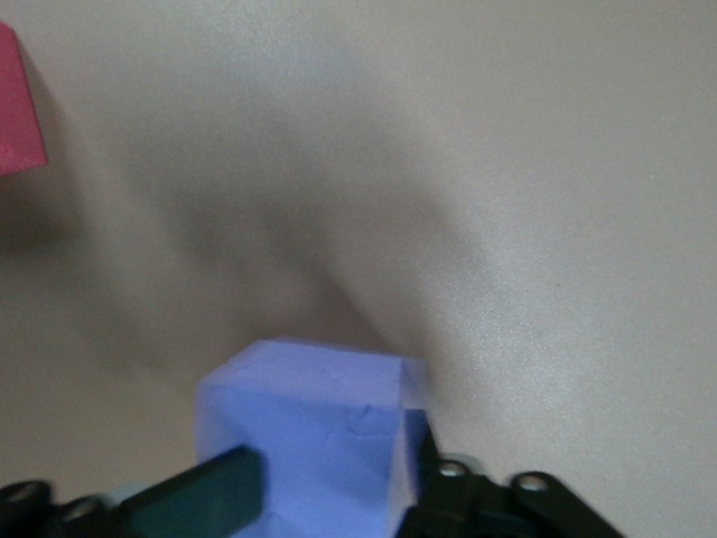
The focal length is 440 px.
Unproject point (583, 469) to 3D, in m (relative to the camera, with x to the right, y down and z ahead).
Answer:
(0.091, 0.081, 0.176)

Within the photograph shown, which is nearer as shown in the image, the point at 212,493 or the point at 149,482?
the point at 212,493

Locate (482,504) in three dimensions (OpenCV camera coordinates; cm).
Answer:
(2.9, 5.7, 10.5)

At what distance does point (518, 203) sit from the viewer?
171 millimetres

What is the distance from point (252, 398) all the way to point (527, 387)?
0.11 metres

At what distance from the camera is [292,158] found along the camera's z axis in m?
0.18

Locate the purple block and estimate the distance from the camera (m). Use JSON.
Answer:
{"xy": [315, 414], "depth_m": 0.121}

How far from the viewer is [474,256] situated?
0.571 feet

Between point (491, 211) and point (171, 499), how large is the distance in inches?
5.62

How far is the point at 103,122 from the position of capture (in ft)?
0.60

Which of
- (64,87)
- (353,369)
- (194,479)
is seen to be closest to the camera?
(194,479)

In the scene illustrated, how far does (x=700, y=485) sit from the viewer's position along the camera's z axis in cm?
17.3

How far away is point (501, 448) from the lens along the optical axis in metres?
0.18

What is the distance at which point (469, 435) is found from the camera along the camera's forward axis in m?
0.18

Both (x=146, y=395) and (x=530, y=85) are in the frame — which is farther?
(x=146, y=395)

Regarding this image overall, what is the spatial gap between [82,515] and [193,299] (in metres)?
0.10

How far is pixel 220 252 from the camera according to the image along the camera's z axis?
183 millimetres

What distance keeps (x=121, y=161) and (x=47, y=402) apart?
11.4 centimetres
